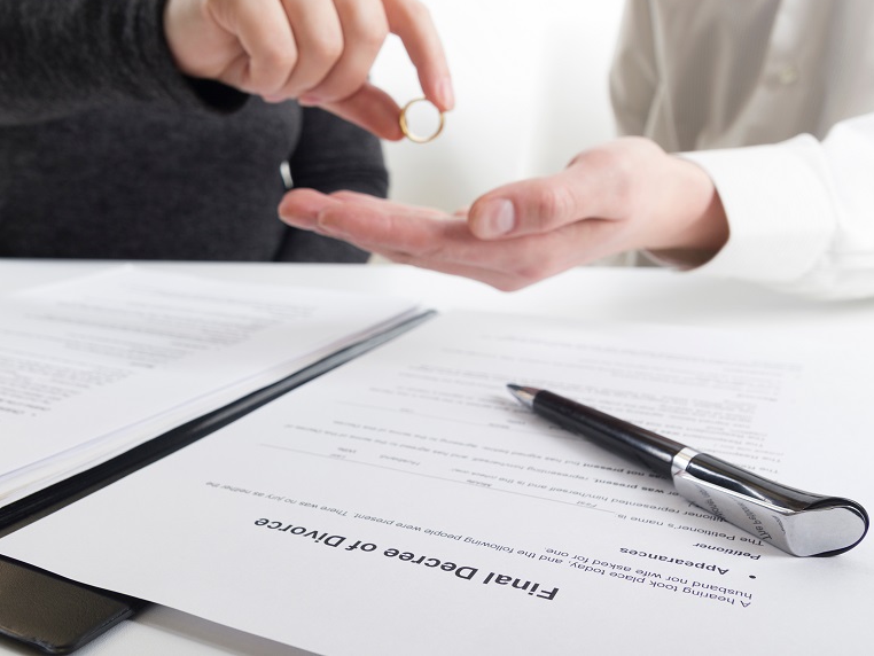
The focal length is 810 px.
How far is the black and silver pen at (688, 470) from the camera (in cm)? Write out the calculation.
Opposite edges: (511, 393), (869, 522)
Physical size parallel to the image plane ≈ 11.5 cm
Size in pixels = √((869 − 511)² + (522 − 393)²) = 381 px
Depth = focal length × physical size ÷ size in pixels = 810 × 11.5 ÷ 381 = 24.4 cm
